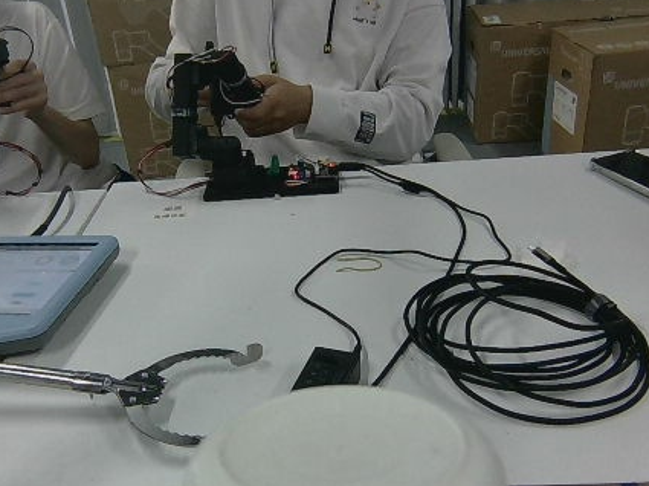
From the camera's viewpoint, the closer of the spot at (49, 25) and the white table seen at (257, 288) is the white table seen at (257, 288).
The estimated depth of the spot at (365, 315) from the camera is 0.7 m.
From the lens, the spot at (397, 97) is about 1.4 m away.
